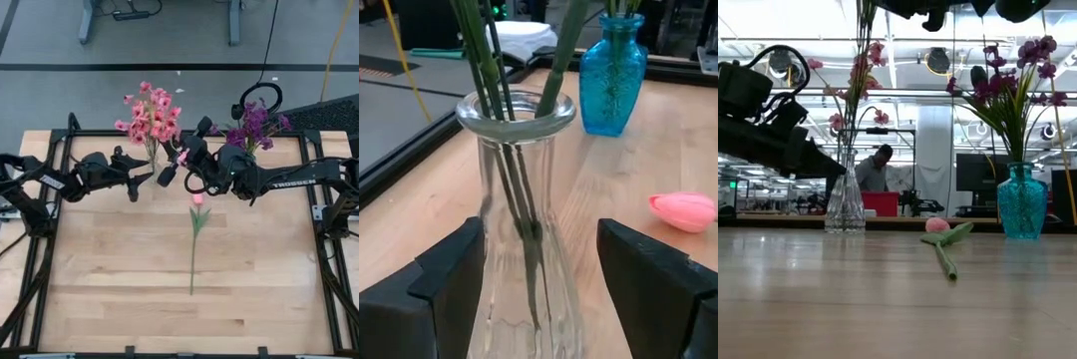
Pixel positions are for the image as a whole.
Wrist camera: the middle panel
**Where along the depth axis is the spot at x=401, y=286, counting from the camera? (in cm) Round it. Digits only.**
6

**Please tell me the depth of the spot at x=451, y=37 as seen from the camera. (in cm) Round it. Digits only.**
380

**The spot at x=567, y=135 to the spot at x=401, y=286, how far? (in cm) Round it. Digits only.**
35

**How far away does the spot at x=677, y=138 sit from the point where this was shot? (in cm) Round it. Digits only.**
40

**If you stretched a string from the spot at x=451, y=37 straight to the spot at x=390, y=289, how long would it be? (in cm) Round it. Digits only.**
424

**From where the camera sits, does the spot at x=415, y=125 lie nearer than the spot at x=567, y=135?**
no

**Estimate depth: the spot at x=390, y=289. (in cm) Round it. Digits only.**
6

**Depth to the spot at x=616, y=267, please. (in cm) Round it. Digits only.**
9

